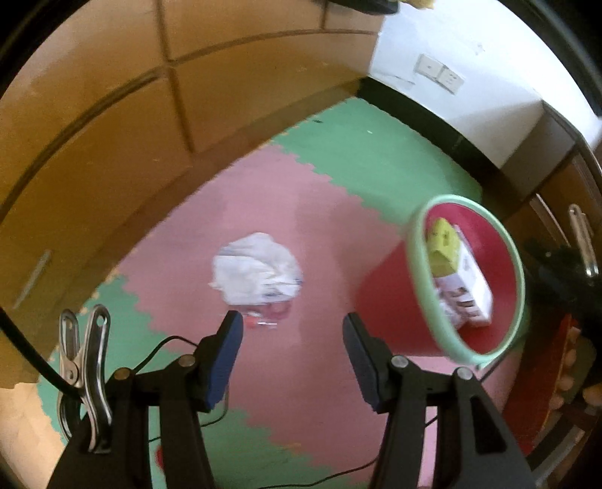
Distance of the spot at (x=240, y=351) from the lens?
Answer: Somewhere near 39.7 cm.
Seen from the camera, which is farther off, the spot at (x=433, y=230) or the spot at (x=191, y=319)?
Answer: My answer is the spot at (x=191, y=319).
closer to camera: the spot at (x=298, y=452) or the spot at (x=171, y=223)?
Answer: The spot at (x=298, y=452) is nearer.
